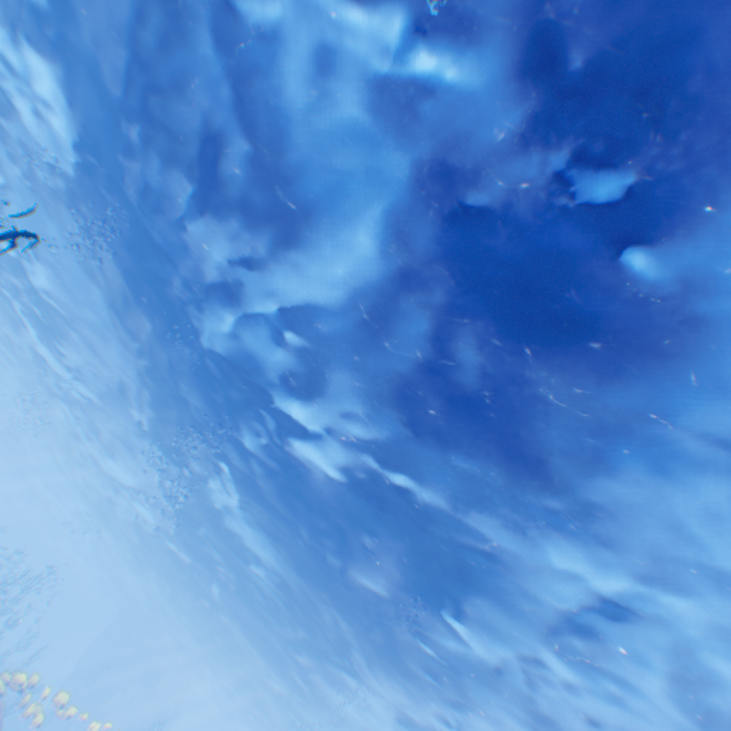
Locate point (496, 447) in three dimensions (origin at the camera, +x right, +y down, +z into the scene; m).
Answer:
(2.64, 1.68, 9.05)

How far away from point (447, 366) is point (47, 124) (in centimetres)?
1363

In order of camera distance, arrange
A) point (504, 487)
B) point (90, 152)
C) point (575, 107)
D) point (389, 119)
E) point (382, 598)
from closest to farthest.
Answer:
point (575, 107) < point (389, 119) < point (504, 487) < point (90, 152) < point (382, 598)

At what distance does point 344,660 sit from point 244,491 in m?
9.18

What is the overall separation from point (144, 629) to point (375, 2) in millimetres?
52246

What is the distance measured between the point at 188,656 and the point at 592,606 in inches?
1841

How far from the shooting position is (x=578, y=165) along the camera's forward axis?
614 centimetres

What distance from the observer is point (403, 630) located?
48.7 ft

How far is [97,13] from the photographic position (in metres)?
10.3

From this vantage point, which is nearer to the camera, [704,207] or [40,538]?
[704,207]

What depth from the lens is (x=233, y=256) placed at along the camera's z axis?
11289 mm

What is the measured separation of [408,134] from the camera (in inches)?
289

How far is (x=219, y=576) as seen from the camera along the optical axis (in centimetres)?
2455

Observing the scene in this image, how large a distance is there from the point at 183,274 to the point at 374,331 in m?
6.49

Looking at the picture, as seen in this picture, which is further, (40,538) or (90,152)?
(40,538)

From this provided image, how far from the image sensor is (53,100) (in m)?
12.9

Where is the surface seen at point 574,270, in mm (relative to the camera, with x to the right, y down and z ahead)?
(3078, -1384, 6728)

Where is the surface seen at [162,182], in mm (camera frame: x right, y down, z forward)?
(-5031, -4511, 11648)

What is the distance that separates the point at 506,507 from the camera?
31.5ft

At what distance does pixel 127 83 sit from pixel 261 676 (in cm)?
3312

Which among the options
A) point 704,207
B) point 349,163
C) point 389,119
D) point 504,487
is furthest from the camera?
point 504,487

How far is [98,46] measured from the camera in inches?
425

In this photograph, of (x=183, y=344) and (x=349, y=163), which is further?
(x=183, y=344)
